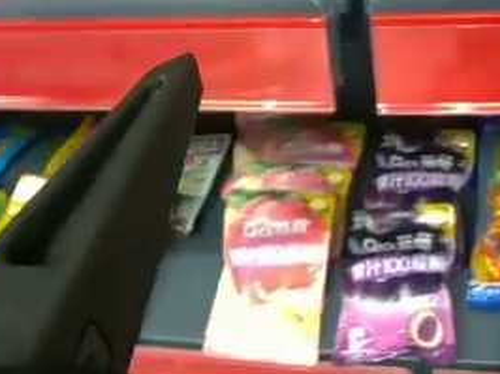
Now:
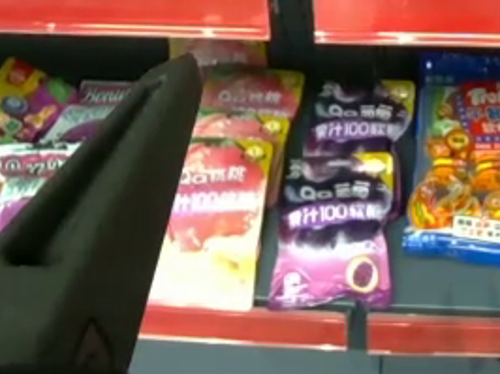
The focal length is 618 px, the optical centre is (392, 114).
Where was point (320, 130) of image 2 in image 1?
[381, 181]
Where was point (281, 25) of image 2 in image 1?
[344, 97]
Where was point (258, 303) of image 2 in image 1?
[323, 357]
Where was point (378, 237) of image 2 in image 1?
[442, 291]
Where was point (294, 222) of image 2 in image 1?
[357, 275]
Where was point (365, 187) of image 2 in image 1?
[427, 238]
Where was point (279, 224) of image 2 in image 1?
[342, 277]
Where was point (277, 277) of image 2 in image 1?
[341, 331]
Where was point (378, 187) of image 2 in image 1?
[441, 238]
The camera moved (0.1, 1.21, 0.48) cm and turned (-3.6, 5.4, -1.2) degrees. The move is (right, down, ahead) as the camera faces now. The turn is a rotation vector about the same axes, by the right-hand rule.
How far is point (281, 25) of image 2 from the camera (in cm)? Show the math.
Same point in image 1: (344, 97)
Lens distortion: small
With the camera's turn undone = (344, 97) rotated by (3.6, -5.4, 1.2) degrees = (285, 56)
Parallax in y = 56 − 25 = 31 px
Pixels from centre = 56 − 114 = -58 px
Depth = (focal length × move down − pixels from centre × move ahead) ÷ parallax = (618 × 1.21 − (-58) × 0.48) ÷ 31 = (747.78 − (-27.84)) ÷ 31 = 775.62 ÷ 31 = 25.0 cm
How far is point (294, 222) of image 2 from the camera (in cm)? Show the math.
Same point in image 1: (357, 275)
Lens distortion: small
With the camera's turn undone = (357, 275) rotated by (3.6, -5.4, 1.2) degrees = (296, 234)
Parallax in y = 234 − 222 = 12 px
Pixels from centre = 234 − 114 = 120 px
Depth = (focal length × move down − pixels from centre × move ahead) ÷ parallax = (618 × 1.21 − 120 × 0.48) ÷ 12 = (747.78 − 57.6) ÷ 12 = 690.18 ÷ 12 = 57.5 cm
